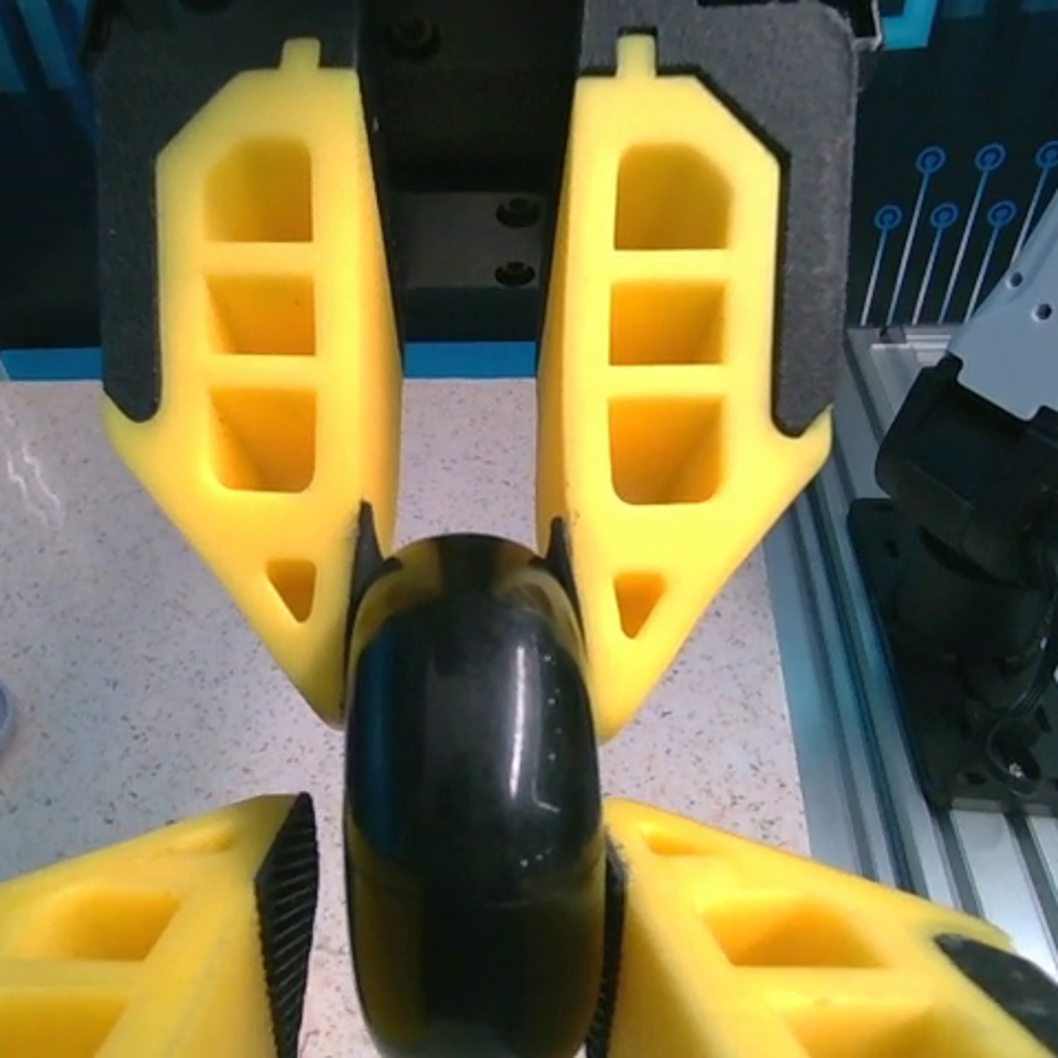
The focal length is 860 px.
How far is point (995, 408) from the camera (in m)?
0.330
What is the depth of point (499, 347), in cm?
71.3
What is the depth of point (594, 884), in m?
0.061
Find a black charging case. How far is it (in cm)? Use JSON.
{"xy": [472, 818], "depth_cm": 5.8}
